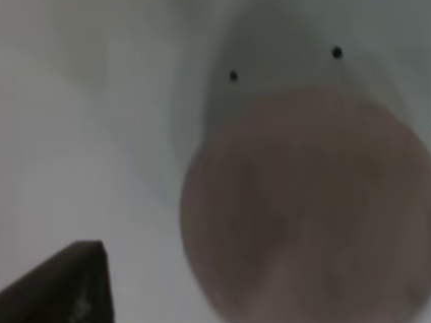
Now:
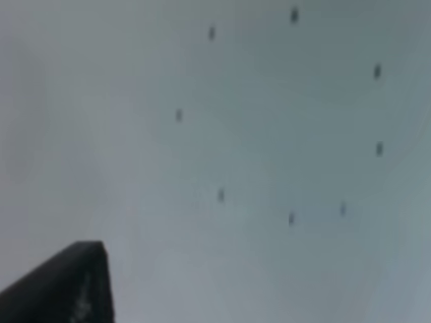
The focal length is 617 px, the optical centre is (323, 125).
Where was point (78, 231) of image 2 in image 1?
hidden
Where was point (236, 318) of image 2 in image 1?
out of view
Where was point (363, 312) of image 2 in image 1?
out of view
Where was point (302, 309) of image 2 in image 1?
out of view
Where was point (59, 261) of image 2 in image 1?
on the gripper
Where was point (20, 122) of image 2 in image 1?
out of view
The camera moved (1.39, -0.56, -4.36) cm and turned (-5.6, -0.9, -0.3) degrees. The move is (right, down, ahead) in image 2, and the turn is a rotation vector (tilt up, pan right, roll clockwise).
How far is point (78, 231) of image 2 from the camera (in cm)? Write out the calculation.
Same point in image 1: hidden, so can't triangulate
Depth by eye ≈ 26.8 cm
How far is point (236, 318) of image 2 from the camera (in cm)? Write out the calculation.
Same point in image 1: out of view, so can't triangulate
Depth by eye ≈ 27.7 cm
